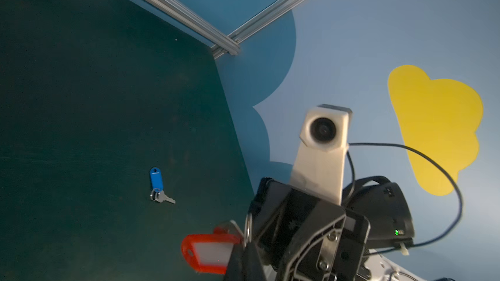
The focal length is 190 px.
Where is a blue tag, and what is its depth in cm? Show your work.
Position in the image: (155, 172)
Endpoints: (154, 167), (158, 191)
Size in pixels = sqrt((158 - 154)**2 + (191 - 167)**2) = 24 px
Physical size ~ 4.8 cm
Depth = focal length * physical size / size in pixels = 190 * 4.8 / 24 = 38.0 cm
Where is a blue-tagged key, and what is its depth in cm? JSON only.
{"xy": [159, 196], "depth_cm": 39.1}
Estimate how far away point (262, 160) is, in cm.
74.5
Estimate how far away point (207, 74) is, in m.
0.68
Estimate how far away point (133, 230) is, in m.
0.34
